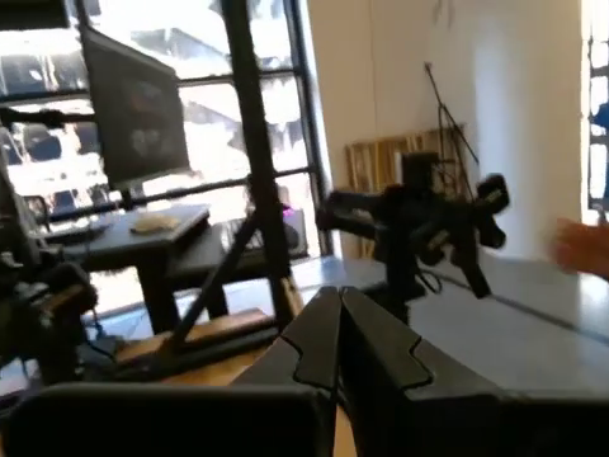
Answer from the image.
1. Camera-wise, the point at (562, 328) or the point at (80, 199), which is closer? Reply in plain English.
Of the point at (562, 328) and the point at (80, 199), the one in front from the camera's view is the point at (562, 328).
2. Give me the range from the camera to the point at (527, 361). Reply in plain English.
From where the picture was taken, the point at (527, 361) is about 2.02 metres away.
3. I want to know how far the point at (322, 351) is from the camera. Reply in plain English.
The distance from the camera to the point at (322, 351) is 0.07 metres.
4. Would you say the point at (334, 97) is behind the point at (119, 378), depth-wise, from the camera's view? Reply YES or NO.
YES
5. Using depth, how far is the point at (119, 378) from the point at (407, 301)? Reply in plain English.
The straight-line distance between the point at (119, 378) and the point at (407, 301) is 0.53 metres.
